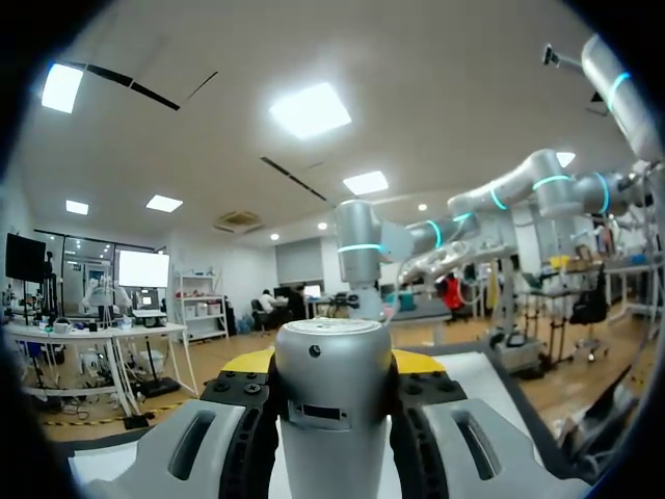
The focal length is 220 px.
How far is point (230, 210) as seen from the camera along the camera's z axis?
377.3 centimetres

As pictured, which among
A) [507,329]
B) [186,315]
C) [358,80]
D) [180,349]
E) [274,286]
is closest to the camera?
[358,80]

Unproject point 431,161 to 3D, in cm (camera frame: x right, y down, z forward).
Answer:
(136.7, -139.0, 278.2)

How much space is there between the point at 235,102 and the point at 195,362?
339.2 cm

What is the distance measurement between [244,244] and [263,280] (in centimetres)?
111.3

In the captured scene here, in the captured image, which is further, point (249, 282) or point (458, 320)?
point (249, 282)

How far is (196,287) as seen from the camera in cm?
435.5

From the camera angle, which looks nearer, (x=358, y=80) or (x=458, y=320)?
(x=358, y=80)

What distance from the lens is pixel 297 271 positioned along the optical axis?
572.3cm

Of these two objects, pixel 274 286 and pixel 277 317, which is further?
pixel 274 286

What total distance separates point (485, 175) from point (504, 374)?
385.8 cm

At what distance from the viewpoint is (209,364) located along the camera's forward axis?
2540 millimetres

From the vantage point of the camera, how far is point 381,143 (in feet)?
7.865

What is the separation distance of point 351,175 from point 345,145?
2.449ft

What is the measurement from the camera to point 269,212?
13.807ft

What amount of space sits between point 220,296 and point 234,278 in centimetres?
70.2

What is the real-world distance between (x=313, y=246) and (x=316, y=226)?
69.3 cm

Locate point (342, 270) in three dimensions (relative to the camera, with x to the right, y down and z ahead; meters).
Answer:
(0.011, 0.031, 0.506)

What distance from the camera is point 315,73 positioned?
132.1cm

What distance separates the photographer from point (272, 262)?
6186 millimetres

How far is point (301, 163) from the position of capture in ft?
8.840

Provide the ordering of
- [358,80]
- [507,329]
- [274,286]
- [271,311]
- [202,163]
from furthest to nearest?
[274,286]
[271,311]
[202,163]
[507,329]
[358,80]

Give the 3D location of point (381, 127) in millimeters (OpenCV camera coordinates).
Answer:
(487, -1432, 2093)
